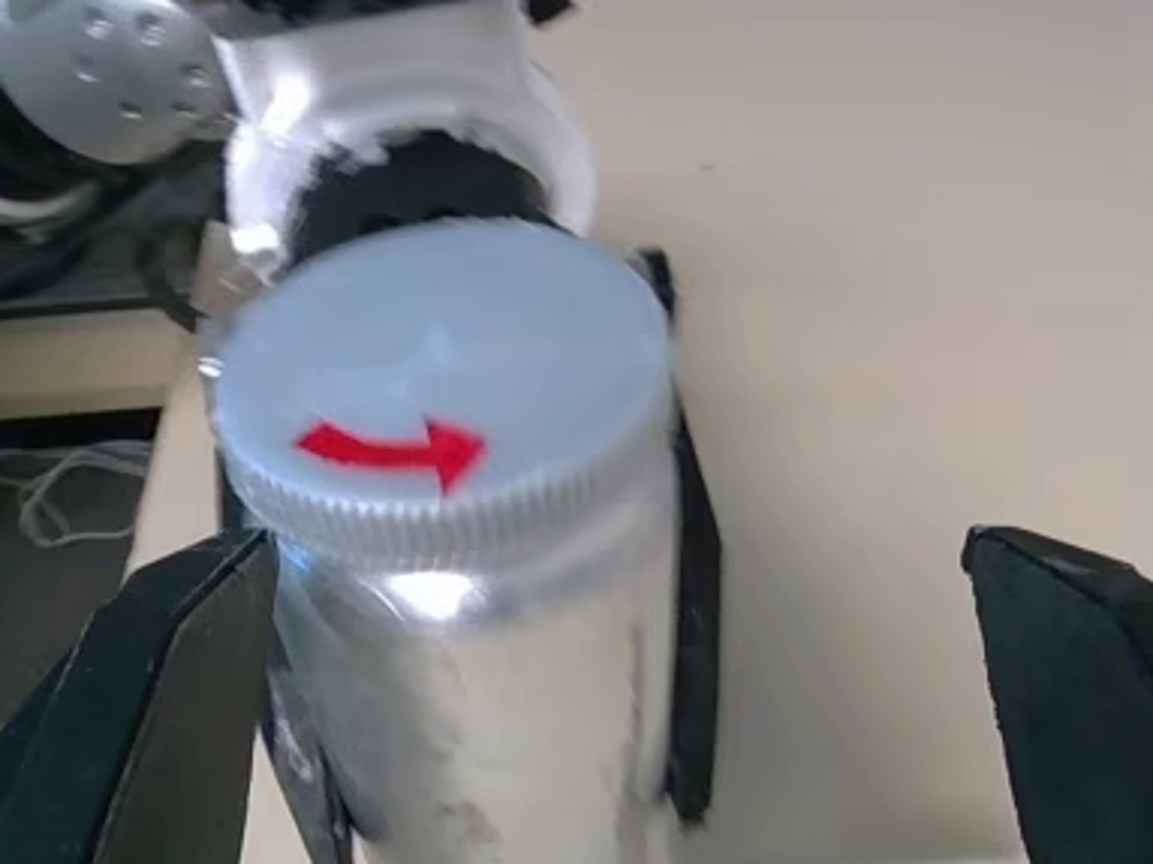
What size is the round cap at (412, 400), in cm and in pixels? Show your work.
True size ≈ 5.2 cm
Edges: (224, 448), (665, 337)
Size in the image = √((665 - 224)² + (448 - 337)²) = 455 px
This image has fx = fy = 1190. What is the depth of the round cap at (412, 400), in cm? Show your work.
Distance from the camera = focal length · true size / size in the image = 1190 · 5.2 / 455 = 13.6 cm
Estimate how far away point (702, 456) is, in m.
0.43
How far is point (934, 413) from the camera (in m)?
0.44
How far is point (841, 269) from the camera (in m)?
0.51
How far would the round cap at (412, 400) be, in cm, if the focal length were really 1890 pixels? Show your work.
Distance from the camera = focal length · true size / size in the image = 1890 · 5.2 / 455 = 21.6 cm
